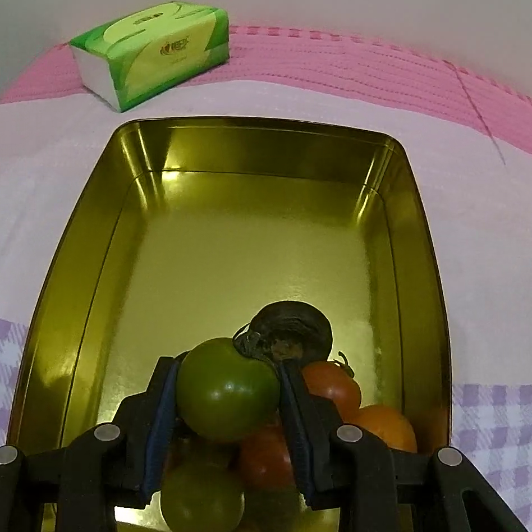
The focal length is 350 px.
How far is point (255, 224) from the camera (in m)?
0.21
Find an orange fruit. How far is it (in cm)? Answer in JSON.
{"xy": [385, 422], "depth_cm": 12.3}
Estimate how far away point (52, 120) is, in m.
0.28
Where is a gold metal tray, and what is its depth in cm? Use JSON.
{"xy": [197, 222], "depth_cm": 21.0}
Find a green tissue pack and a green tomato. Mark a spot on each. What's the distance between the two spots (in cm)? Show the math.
Green tissue pack: pixel (129, 60), depth ≈ 23.9 cm
Green tomato: pixel (229, 394), depth ≈ 10.0 cm
Difference across the image ≈ 23.0 cm
Depth difference = 23.9 − 10.0 = 13.9 cm
Distance = √(difference across the image² + depth difference²) = √(23.0² + 13.9²) = 26.9 cm
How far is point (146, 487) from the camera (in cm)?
6.6
